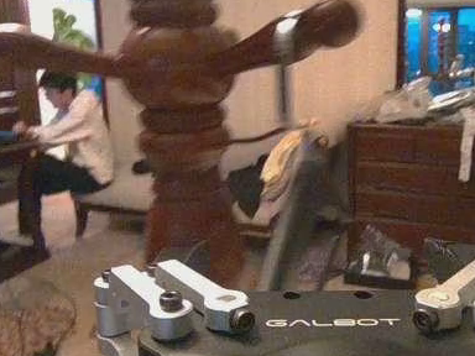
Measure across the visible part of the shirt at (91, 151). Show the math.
Actual size: about 57.7 cm
Edge pixels: (62, 111), (112, 179)
Size in pixels = sqrt((112 - 62)^2 + (179 - 111)^2) = 84 px
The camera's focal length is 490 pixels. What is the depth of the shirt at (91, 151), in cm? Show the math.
Distance = focal length * actual size / size in pixels = 490 * 57.7 / 84 = 336.6 cm
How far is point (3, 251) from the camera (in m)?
3.191
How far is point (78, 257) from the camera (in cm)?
318.6
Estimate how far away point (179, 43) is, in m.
0.349
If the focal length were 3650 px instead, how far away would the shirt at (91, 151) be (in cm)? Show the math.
Distance = focal length * actual size / size in pixels = 3650 * 57.7 / 84 = 2507.2 cm
